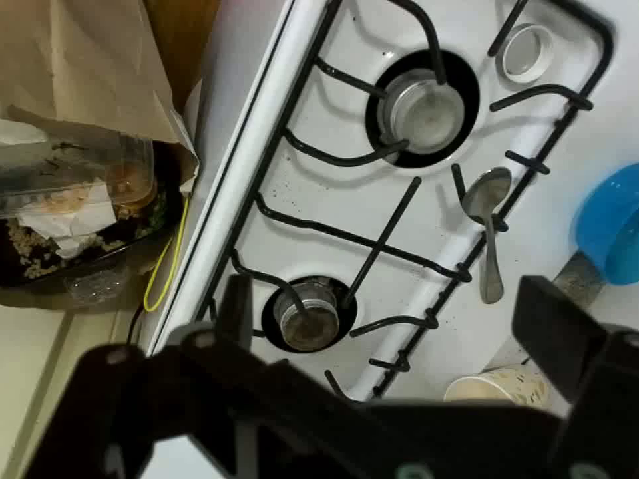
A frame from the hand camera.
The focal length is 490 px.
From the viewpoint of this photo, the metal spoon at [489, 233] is 436 mm away.
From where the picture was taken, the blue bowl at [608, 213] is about 440 mm away.
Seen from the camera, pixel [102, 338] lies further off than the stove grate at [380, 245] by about 201 mm.
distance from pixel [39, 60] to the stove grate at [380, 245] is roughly 340 mm
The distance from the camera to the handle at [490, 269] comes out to 487 mm.
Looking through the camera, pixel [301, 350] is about 509 mm away.
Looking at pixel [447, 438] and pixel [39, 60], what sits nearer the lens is pixel [447, 438].
